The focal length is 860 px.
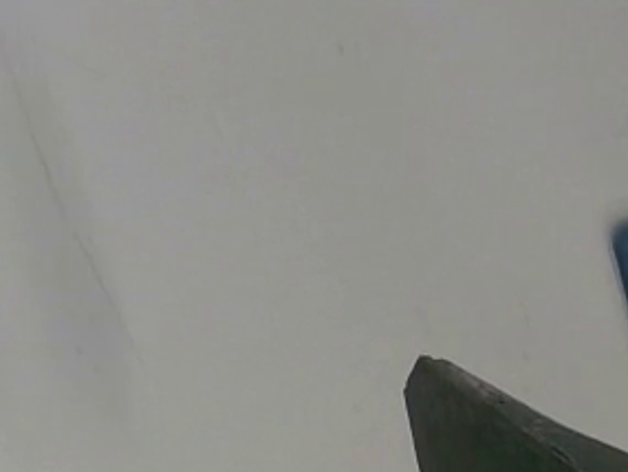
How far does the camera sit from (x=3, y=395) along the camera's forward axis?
336mm

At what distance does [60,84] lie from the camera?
0.372 m

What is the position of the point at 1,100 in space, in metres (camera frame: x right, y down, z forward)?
(-0.136, -0.059, 0.360)

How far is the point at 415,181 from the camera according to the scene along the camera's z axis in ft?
1.407

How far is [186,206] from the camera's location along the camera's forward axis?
15.07 inches

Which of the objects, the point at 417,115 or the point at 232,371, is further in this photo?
the point at 417,115

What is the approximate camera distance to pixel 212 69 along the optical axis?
0.401 meters

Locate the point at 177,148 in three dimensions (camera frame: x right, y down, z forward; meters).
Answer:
(-0.062, -0.039, 0.387)

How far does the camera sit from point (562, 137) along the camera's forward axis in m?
0.466

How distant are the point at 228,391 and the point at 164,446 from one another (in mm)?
37

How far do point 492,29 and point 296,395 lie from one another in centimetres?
21.6

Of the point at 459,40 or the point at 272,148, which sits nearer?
the point at 272,148

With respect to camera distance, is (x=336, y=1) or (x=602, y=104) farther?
(x=602, y=104)

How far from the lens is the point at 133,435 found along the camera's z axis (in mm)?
354

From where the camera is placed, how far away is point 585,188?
464mm

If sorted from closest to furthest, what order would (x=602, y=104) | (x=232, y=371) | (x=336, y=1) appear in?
(x=232, y=371) < (x=336, y=1) < (x=602, y=104)

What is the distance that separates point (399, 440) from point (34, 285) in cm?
17.8

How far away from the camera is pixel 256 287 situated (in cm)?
38.8

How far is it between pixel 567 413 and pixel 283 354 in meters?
0.146

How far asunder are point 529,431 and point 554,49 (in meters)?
0.394

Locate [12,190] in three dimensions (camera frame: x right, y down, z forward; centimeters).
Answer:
(-12.9, -2.0, 35.5)

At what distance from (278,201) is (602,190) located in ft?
0.575

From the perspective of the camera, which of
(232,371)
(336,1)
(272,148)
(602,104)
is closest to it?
(232,371)
